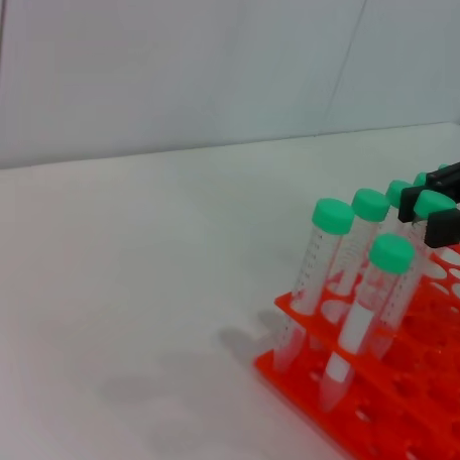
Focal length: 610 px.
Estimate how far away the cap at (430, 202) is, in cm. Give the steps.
Real size ≈ 1.9 cm
Edges: (414, 209), (446, 196)
Apparent size = √((446 - 414)² + (209 - 196)²) = 35 px
Depth = focal length · real size / apparent size = 610 · 1.9 / 35 = 33.1 cm
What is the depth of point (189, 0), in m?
0.51
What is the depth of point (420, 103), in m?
0.91
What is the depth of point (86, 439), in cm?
29.6
